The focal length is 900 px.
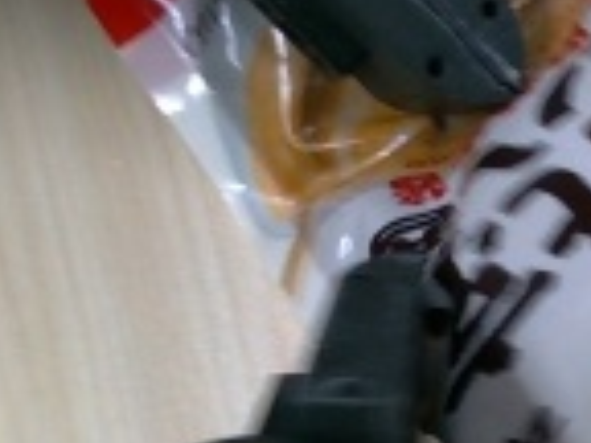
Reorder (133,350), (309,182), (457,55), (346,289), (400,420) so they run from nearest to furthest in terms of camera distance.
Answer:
(400,420)
(346,289)
(457,55)
(309,182)
(133,350)

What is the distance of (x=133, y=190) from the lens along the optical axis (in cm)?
18.0

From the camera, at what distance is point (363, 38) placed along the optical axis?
0.121 metres

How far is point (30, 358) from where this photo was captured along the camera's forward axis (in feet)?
0.576

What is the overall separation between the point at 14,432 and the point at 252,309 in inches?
2.07

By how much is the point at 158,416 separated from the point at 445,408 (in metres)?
0.082

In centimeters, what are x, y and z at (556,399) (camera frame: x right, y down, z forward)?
(2.3, 1.6, 7.7)

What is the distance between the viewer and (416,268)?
9.0 cm

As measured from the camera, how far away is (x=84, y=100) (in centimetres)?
20.1

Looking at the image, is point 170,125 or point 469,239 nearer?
point 469,239

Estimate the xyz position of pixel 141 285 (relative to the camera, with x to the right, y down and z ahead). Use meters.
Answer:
(-0.027, 0.012, 0.168)

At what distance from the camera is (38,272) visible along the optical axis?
0.608 ft

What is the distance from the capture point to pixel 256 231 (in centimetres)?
15.4

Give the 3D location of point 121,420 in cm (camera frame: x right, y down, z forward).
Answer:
(-2.9, 3.4, 15.6)

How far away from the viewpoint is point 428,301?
0.087 metres

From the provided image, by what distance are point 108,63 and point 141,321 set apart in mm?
65

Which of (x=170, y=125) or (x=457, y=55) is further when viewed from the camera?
(x=170, y=125)

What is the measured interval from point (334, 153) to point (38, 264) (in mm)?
77

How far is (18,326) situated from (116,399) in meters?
0.034

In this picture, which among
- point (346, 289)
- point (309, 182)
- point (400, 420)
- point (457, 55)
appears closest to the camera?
point (400, 420)

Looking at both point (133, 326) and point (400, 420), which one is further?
point (133, 326)

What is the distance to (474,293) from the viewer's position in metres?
0.082
